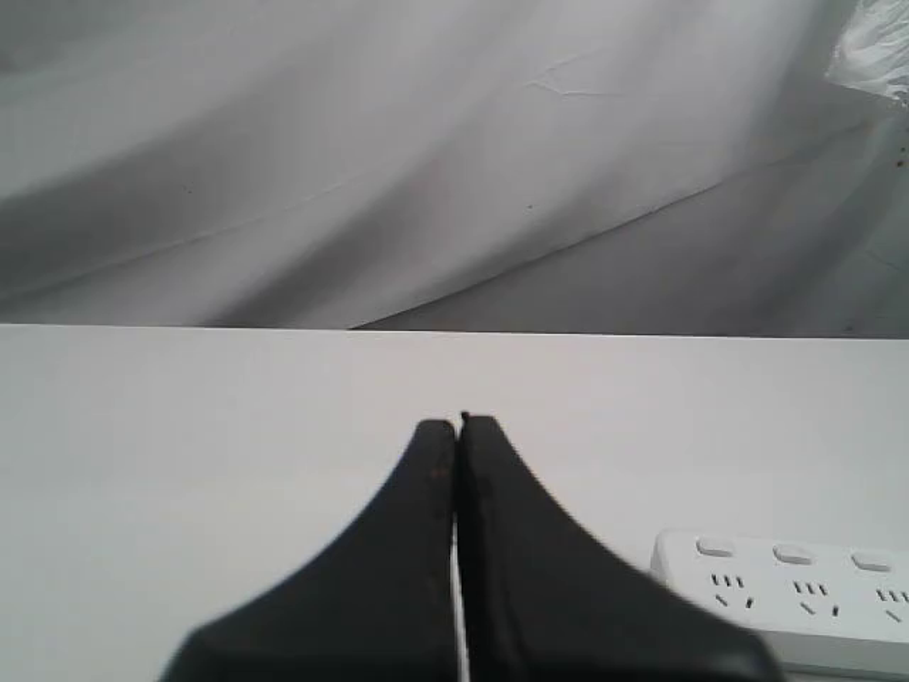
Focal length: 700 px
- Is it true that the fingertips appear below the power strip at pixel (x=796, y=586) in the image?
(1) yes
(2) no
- (2)
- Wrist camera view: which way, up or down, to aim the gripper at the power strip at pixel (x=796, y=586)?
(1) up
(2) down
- (2)
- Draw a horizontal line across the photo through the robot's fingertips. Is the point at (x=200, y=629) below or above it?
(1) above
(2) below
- (2)
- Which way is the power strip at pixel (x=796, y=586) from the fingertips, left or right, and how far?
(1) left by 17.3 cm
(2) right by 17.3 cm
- (2)
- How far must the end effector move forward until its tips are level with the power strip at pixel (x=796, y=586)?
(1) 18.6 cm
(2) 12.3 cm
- (1)
